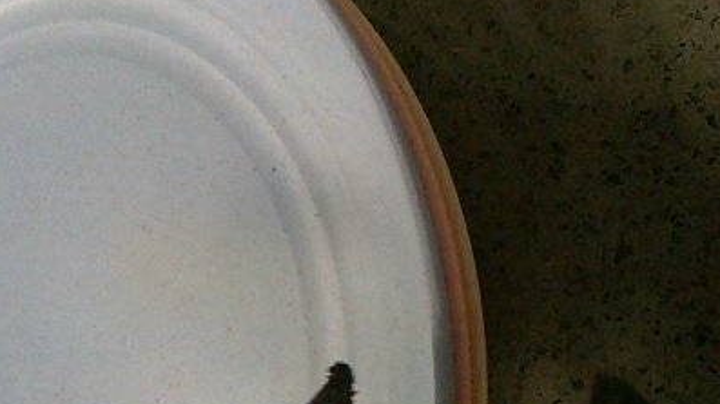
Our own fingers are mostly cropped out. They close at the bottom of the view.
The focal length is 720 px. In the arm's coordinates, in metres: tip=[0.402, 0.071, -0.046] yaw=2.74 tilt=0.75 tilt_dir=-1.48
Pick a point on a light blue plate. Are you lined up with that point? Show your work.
Light blue plate: at (95, 263)
Going straight down, the gripper lands at: (500, 385)
Error right in the picture ≈ -0.096 m
Error up in the picture ≈ 0.022 m
Picture right, in the arm's axes = (cos(yaw), sin(yaw)) = (cos(2.74), sin(2.74)) = (-0.920, 0.391)
Picture up, in the arm's axes = (-sin(yaw), cos(yaw)) = (-0.391, -0.920)
Move = error right * picture right + error up * picture up = -0.096 * (-0.920, 0.391) + 0.022 * (-0.391, -0.920) = (0.080, -0.058) m
Goal = tip + move = (0.402, 0.071) + (0.080, -0.058) = (0.482, 0.013) m
Length of the move = sqrt(0.080^2 + (-0.058)^2) = 0.099 m
Lined up (within 0.02 m)? 0.099 >= 0.02, so no
